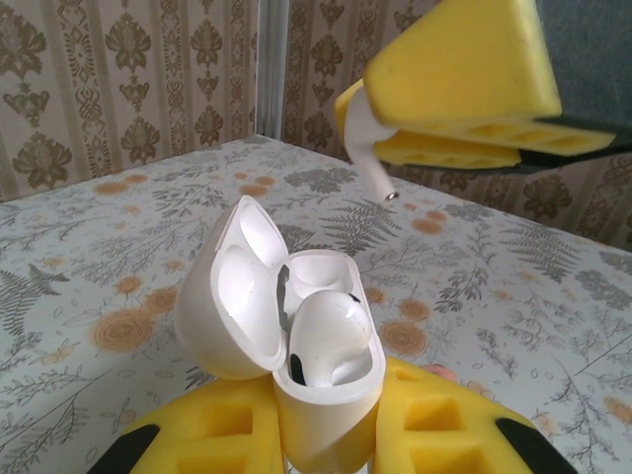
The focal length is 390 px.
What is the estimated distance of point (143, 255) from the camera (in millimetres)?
377

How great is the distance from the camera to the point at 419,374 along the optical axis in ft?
0.253

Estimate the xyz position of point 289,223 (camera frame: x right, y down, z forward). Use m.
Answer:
(-0.036, -0.017, 0.467)

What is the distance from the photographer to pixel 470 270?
0.421 m

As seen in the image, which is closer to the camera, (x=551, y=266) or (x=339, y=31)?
(x=551, y=266)

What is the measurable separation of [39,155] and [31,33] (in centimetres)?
13.9

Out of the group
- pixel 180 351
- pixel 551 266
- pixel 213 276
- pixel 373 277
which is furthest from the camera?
pixel 551 266

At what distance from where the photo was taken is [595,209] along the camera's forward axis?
556mm

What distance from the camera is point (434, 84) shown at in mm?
83

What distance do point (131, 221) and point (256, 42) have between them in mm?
470

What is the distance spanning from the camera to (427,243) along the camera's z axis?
1.512 feet

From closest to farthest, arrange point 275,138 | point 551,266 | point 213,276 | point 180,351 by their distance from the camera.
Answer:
point 213,276, point 180,351, point 551,266, point 275,138

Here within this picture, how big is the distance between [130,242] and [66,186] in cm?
21.3

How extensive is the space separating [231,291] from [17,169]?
54.1 cm

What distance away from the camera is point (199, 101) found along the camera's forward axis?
66.3cm

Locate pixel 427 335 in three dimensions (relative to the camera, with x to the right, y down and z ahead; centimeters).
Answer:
(9.1, 8.3, 32.6)

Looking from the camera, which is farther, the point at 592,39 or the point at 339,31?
the point at 339,31

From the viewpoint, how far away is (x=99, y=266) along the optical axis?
355 mm

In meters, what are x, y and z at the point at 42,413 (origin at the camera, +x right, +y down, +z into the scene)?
(-0.166, 0.105, 0.228)

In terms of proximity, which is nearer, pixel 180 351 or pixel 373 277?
pixel 180 351

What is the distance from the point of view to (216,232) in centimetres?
8.3

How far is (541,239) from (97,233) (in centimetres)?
53.7

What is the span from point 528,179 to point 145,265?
551 mm
